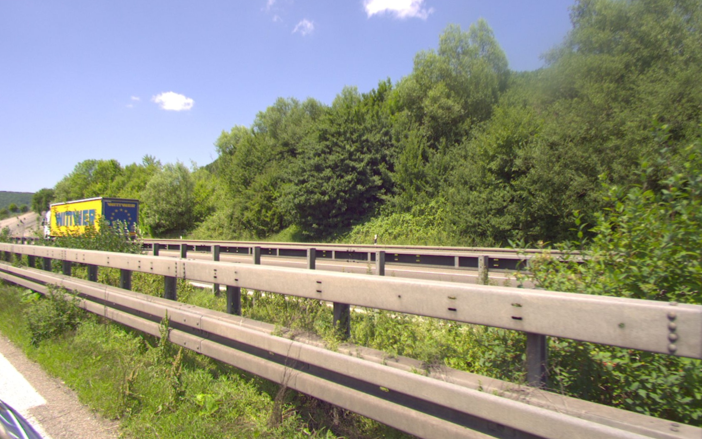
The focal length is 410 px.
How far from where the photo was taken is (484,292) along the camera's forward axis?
992 cm

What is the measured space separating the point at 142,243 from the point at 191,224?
4205cm

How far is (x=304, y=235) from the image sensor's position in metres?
34.0

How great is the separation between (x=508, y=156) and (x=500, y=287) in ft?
46.3

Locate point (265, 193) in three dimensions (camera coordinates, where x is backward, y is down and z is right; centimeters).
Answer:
(-3803, -229, -788)

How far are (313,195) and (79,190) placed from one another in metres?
60.3

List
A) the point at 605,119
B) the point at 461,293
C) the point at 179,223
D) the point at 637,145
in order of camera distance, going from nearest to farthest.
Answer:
the point at 461,293 < the point at 637,145 < the point at 605,119 < the point at 179,223

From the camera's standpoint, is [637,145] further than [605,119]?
No

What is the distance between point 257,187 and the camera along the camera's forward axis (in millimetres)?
38794

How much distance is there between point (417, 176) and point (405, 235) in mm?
4157

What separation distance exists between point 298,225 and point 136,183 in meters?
40.5

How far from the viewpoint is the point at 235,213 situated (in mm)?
41267

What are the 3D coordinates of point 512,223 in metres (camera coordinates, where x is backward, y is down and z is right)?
(-22.48, 0.22, 8.75)

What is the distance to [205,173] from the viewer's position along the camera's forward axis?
192 ft

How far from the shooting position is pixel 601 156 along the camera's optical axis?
20.0m

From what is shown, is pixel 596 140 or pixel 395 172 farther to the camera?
pixel 395 172

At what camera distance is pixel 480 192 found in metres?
24.8

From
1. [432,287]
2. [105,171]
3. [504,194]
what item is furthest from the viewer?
[105,171]

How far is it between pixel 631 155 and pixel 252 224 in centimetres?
2948

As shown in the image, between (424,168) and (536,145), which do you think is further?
(424,168)

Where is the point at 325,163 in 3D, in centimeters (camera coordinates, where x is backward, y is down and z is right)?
(-3254, -429, -198)

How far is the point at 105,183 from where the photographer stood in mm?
69700

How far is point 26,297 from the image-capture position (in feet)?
23.9
